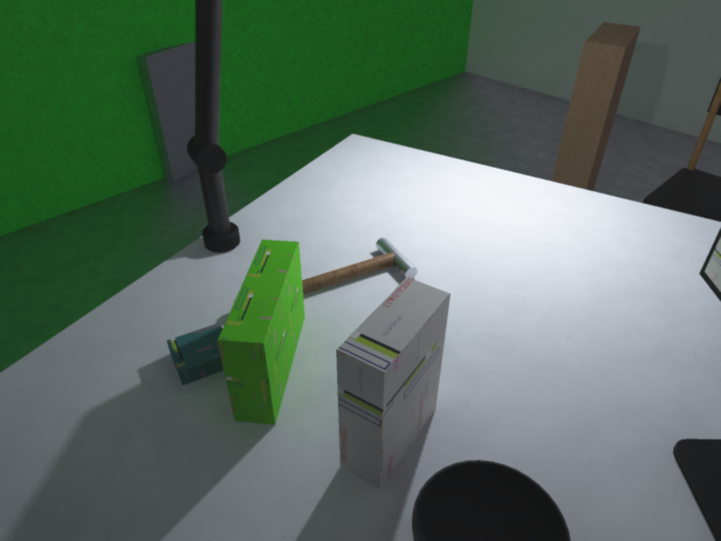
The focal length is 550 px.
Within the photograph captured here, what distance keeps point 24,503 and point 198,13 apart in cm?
72.0

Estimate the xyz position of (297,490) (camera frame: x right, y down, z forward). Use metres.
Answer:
(-0.077, 0.269, 0.680)

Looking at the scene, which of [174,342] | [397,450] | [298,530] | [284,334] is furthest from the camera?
[174,342]

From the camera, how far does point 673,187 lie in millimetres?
2143

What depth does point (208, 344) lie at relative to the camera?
83.9cm

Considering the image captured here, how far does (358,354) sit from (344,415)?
0.102 m

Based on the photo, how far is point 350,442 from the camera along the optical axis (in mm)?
662

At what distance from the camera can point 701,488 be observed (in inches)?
26.46

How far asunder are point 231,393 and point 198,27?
565 mm

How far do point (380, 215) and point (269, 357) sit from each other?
1.861 feet

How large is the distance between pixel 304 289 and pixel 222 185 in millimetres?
254

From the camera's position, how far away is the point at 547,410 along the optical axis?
77.8 centimetres

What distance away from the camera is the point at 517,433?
0.747 metres

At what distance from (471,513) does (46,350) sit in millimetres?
681

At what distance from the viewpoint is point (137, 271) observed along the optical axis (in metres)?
2.464

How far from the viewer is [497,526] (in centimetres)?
63.9

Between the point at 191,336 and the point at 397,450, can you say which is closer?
the point at 397,450

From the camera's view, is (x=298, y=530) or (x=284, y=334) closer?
(x=298, y=530)

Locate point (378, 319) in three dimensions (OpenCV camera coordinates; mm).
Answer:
(20, 55, 617)

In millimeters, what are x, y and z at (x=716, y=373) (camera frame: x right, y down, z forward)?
(535, 155, 834)

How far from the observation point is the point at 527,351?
87.1 cm

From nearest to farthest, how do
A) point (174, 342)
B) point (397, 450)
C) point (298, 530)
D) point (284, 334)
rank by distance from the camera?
point (298, 530) → point (397, 450) → point (284, 334) → point (174, 342)
